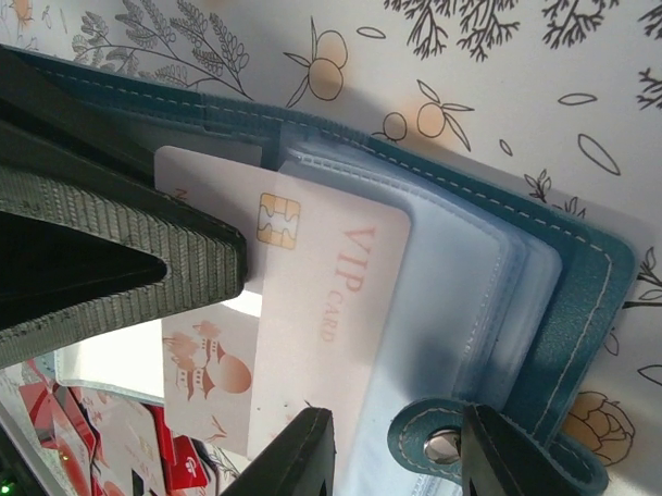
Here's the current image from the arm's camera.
As the picture shows it, must the card holder @ x=201, y=114 be moved right or left so that it lines up with the unmoving gripper?
[1] right
[2] left
1
Toward which side of the frame must the white VIP card @ x=326, y=236 be moved to get to the card holder @ x=201, y=114? Pick left or right.
[1] left
[2] right
1
Would the gripper fingertips overshoot the card holder @ x=201, y=114 given a forward move of 70 mm?
[1] Yes
[2] No
1
In the displayed image, does the card holder @ x=201, y=114 lie down or up relative to the white VIP card @ x=326, y=236?
[1] up
[2] down
1
